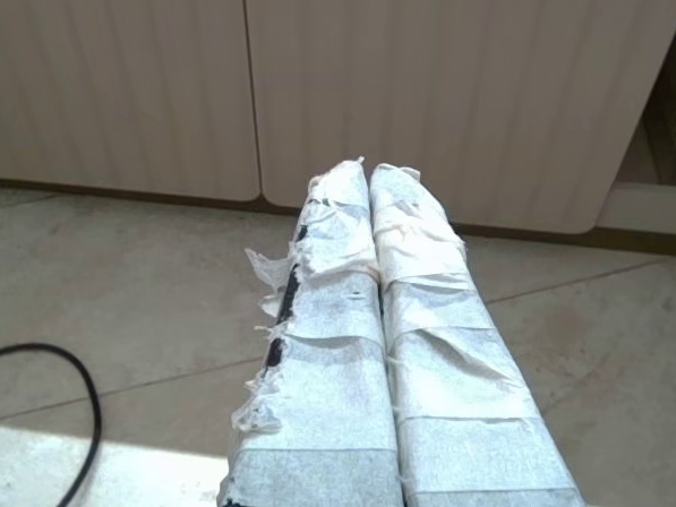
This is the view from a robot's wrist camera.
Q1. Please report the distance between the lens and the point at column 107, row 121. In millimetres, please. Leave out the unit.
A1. 914

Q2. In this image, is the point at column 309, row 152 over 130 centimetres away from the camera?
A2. No.

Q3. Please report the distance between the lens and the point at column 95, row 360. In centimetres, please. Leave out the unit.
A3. 89.2

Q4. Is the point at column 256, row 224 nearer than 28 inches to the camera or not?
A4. No.

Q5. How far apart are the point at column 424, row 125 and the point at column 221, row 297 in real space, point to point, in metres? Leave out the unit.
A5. 0.337

